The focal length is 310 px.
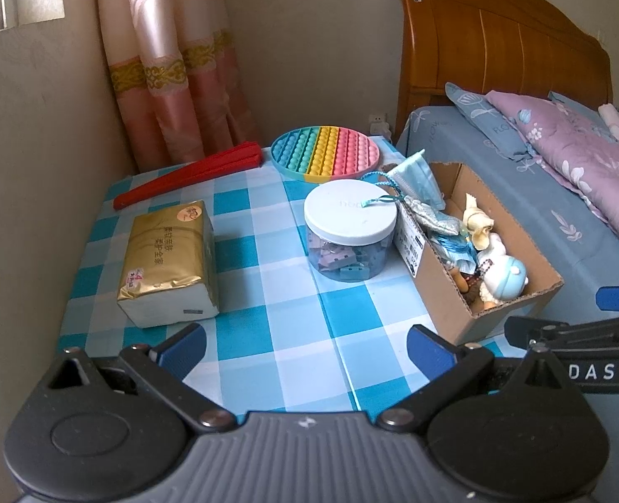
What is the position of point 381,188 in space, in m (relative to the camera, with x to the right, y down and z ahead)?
(0.082, -0.071, 0.343)

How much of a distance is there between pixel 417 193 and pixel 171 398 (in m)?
0.367

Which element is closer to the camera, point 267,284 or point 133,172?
point 267,284

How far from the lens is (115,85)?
1.648 feet

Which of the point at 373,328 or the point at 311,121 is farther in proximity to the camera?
the point at 311,121

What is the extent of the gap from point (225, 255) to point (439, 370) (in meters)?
0.317

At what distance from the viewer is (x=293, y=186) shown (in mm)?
478

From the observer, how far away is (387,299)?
0.324 m

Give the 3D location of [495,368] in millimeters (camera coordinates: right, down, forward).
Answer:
(58, 36, 79)

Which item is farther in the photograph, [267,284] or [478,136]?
[478,136]

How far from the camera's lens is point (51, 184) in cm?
31.7

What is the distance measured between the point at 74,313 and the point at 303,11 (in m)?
1.170

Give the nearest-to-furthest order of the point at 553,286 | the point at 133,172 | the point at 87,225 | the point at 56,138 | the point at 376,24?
1. the point at 553,286
2. the point at 56,138
3. the point at 87,225
4. the point at 133,172
5. the point at 376,24

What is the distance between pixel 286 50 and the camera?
0.997 m

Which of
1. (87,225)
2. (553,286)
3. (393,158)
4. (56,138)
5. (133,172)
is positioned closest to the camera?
(553,286)

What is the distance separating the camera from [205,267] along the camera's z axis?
0.297m

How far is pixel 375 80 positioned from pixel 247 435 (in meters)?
1.366

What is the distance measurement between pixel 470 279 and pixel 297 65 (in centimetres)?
108.3

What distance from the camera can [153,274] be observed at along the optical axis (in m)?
0.276

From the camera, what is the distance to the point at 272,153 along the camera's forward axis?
53.8cm

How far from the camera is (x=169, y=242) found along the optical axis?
12.04 inches

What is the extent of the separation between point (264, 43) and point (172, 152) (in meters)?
0.679

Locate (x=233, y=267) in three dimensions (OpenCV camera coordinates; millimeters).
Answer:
(-91, 19, 363)
